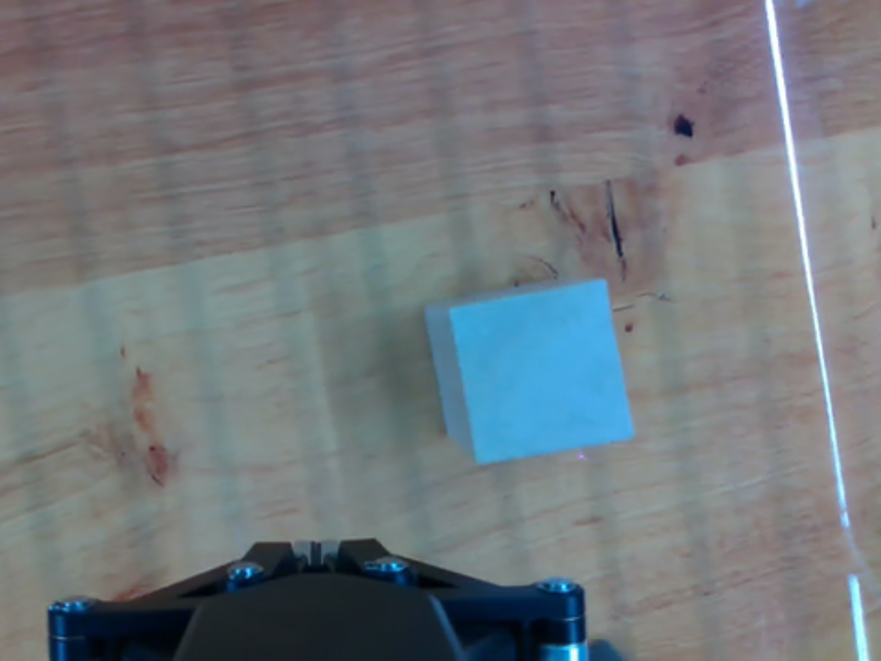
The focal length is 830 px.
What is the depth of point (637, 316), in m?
0.365
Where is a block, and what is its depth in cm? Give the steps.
Position in the image: (522, 340)
Endpoints: (514, 290), (544, 452)
Span in the image = √((544 − 514)² + (452 − 290)²) = 165 px
Real span ≈ 6.0 cm
Depth = focal length × real span / span in the image = 830 × 6.0 / 165 = 30.2 cm
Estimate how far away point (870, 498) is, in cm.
37.6
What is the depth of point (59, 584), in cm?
36.2
